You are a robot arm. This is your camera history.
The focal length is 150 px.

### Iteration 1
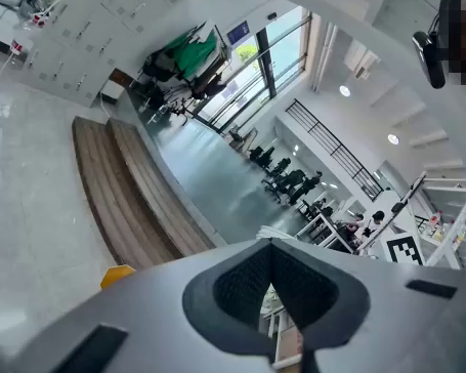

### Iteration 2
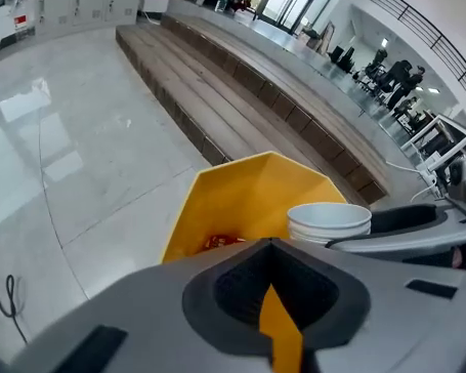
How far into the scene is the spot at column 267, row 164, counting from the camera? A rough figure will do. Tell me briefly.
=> 0.2 m from the camera.
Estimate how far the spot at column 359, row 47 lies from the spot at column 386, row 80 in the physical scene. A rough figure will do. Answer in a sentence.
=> My estimate is 3.6 m.
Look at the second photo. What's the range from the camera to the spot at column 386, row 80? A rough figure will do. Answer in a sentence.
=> The camera is 1.8 m from the spot at column 386, row 80.
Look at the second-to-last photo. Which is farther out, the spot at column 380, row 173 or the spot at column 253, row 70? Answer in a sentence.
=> The spot at column 380, row 173 is deeper.
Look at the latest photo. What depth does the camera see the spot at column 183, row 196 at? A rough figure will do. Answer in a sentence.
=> That's 0.4 m.
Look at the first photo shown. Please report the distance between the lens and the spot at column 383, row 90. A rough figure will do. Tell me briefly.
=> Close to 3.4 m.
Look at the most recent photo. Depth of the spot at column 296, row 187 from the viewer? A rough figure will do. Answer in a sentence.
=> It's roughly 0.2 m from the lens.
